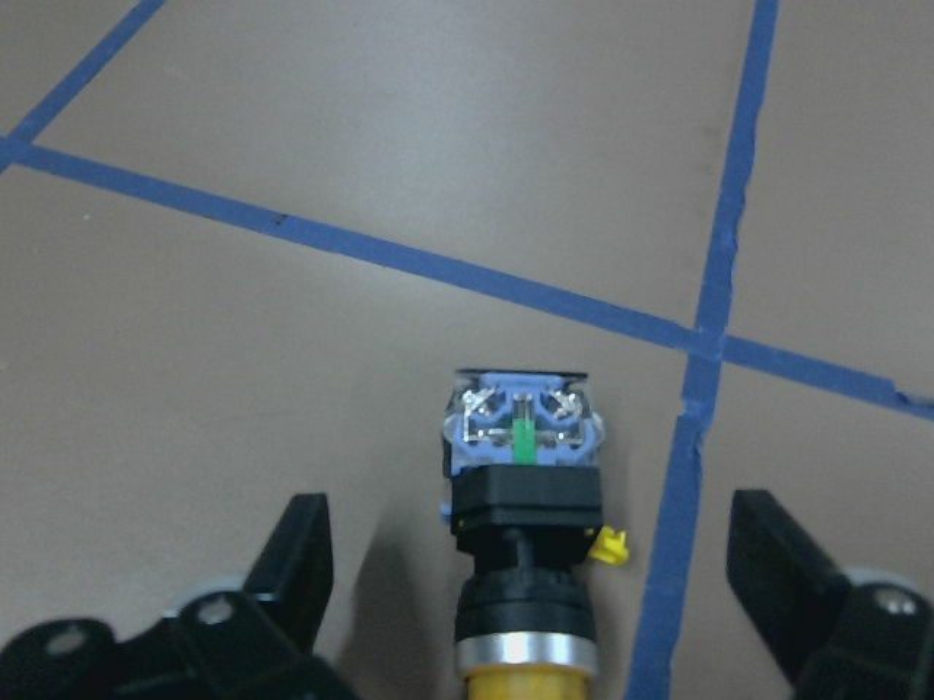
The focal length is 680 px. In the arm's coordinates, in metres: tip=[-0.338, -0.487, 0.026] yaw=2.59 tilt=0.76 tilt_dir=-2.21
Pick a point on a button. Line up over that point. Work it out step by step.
Button: at (523, 489)
Going straight down, the gripper lands at: (527, 513)
Error right in the picture ~ -0.002 m
Error up in the picture ~ 0.002 m
Picture right, in the arm's axes = (cos(yaw), sin(yaw)) = (cos(2.59), sin(2.59)) = (-0.852, 0.524)
Picture up, in the arm's axes = (-sin(yaw), cos(yaw)) = (-0.524, -0.852)
Move = error right * picture right + error up * picture up = -0.002 * (-0.852, 0.524) + 0.002 * (-0.524, -0.852) = (0.001, -0.003) m
Goal = tip + move = (-0.338, -0.487) + (0.001, -0.003) = (-0.337, -0.490) m
Length of the move = sqrt(0.001**2 + (-0.003)**2) = 0.003 m
Lined up already (within 0.02 m)? 0.003 < 0.02, so yes
